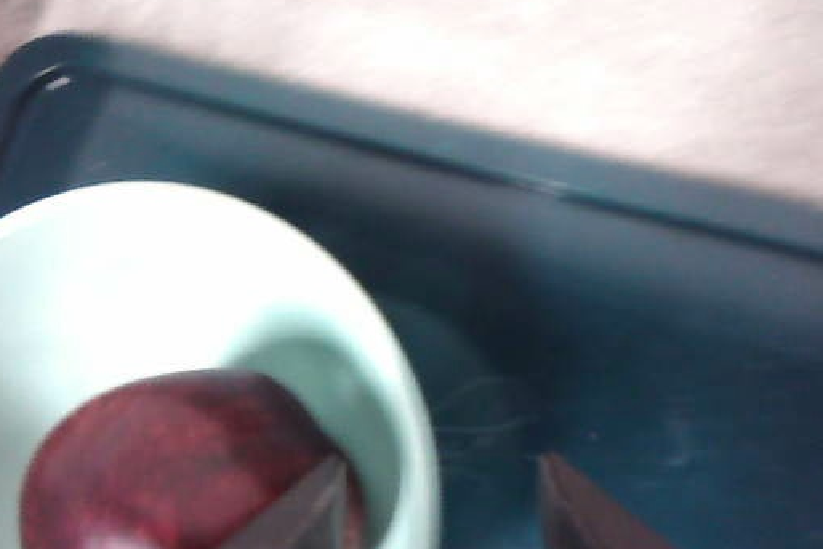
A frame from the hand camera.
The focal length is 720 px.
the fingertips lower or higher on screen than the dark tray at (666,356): lower
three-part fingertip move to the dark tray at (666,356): 0.051 m right, then 0.002 m up, then 0.044 m forward
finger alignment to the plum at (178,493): 0.045 m left, then 0.002 m down
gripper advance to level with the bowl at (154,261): 0.050 m
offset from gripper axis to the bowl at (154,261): 0.064 m left, then 0.023 m up
